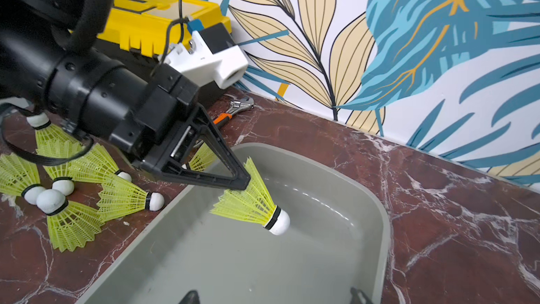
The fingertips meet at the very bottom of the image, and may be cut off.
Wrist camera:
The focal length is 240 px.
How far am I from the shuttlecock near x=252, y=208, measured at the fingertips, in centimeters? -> 15 cm
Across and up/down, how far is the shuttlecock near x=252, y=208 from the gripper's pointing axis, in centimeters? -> left by 2 cm / down by 5 cm
